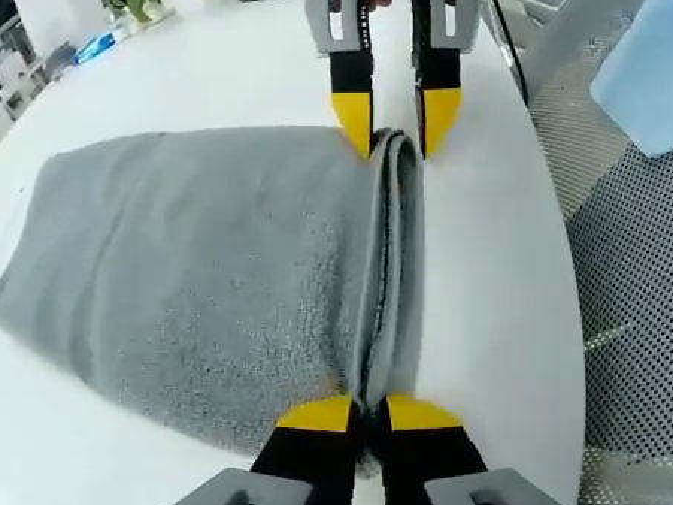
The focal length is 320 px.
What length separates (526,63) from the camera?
0.23m

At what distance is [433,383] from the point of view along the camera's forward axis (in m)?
0.12

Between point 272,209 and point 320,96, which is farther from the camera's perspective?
point 320,96

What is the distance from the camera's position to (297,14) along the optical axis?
1.253 feet

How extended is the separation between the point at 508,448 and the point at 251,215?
0.17 m

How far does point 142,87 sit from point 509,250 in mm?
454

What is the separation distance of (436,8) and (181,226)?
0.18 metres

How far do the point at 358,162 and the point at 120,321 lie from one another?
16.9 cm

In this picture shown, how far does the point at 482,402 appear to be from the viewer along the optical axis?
0.382 feet

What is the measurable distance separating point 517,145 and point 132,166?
30.5cm

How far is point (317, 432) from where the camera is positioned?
0.08m

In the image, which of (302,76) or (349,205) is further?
(302,76)

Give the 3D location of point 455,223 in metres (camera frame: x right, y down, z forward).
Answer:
(0.064, -0.016, 0.163)

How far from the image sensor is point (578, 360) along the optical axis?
116 millimetres

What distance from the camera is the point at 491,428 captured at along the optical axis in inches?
4.34

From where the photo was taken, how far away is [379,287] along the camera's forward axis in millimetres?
143

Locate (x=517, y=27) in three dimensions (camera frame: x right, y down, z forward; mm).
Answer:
(746, -1006, 964)

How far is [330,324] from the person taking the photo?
0.445 feet

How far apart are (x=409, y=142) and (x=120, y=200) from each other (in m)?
0.22

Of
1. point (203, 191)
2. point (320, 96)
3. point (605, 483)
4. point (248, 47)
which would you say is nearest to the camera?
point (605, 483)

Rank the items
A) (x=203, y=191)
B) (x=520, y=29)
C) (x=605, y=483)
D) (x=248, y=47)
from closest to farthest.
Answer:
(x=605, y=483) → (x=203, y=191) → (x=248, y=47) → (x=520, y=29)

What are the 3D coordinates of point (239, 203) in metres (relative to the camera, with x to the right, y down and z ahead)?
(-0.057, -0.028, 0.177)

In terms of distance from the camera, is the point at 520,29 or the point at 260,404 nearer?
the point at 260,404
